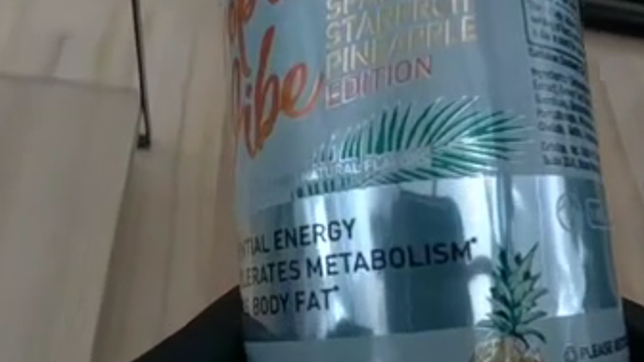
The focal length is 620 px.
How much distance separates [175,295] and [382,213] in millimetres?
304

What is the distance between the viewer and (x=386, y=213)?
0.244ft

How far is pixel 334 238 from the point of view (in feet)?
0.252

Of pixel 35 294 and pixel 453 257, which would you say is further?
pixel 35 294

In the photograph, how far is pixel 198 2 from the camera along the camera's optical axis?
0.495 m

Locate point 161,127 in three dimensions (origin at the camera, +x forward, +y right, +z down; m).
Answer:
(0.424, -0.104, -0.035)

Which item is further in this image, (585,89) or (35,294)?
(35,294)

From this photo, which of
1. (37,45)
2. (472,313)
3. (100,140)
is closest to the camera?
(472,313)

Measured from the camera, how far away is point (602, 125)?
1.627 ft

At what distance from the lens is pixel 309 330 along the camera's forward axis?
7.6cm

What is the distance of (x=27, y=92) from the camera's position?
36.7 cm

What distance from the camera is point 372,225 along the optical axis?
75 mm

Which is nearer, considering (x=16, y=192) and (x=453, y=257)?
(x=453, y=257)

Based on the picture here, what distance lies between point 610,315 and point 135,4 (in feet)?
1.499

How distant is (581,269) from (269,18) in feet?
0.175

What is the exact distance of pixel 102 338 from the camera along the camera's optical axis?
1.114ft

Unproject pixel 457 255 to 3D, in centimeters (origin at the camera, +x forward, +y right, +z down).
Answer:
(7.2, 1.6, 0.9)

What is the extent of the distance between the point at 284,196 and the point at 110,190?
279 millimetres

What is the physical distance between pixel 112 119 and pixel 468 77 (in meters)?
0.319

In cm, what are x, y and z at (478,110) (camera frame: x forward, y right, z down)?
(7.6, 1.9, -0.9)

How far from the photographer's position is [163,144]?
1.366 ft

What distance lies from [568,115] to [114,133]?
1.037ft

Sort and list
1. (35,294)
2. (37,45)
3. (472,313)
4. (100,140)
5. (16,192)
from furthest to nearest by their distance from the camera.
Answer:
(37,45)
(100,140)
(16,192)
(35,294)
(472,313)
